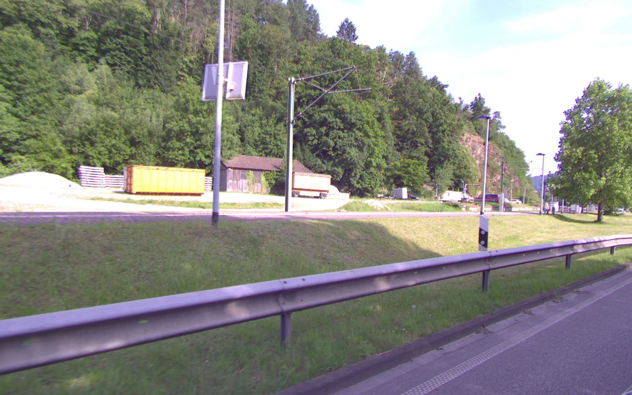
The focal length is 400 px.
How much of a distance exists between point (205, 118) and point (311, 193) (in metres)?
19.9

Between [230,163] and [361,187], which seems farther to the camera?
[361,187]

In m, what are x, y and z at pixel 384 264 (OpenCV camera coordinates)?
(1.40, 1.32, 8.29)

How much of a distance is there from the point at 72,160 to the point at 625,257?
202 ft

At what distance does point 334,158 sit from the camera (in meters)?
78.1

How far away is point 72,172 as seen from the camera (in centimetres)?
5693

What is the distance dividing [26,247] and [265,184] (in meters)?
58.6

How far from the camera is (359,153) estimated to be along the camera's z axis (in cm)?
7624

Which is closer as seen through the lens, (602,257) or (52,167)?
(602,257)

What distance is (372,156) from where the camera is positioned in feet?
259

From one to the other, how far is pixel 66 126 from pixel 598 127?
62.7 meters

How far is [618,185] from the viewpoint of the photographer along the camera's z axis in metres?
30.6

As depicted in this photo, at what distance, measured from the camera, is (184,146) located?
60.8 m

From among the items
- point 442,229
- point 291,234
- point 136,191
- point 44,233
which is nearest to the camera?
point 44,233

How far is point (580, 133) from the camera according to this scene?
34.2 metres

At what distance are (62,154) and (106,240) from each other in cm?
5926

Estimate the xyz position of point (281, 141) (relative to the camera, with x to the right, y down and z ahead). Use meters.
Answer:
(-6.55, -10.17, 75.21)

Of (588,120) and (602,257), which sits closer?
(602,257)

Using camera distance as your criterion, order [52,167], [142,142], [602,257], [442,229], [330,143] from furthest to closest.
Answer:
[330,143] > [142,142] > [52,167] > [442,229] > [602,257]

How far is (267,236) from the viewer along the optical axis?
7.37 m

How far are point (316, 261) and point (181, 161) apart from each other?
2274 inches

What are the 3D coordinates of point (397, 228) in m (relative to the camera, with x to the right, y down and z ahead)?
(2.21, 0.82, 10.98)

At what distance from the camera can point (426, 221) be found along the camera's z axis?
508 inches
